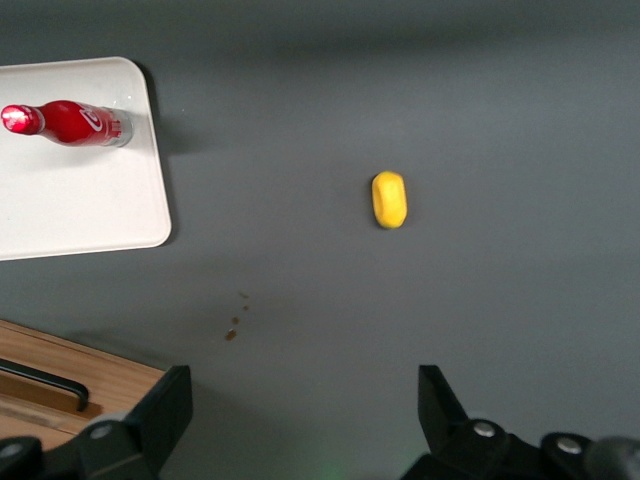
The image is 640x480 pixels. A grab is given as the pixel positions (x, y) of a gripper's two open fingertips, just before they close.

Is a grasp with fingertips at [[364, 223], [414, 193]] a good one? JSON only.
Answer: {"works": true}

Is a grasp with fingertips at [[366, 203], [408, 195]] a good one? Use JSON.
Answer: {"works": true}

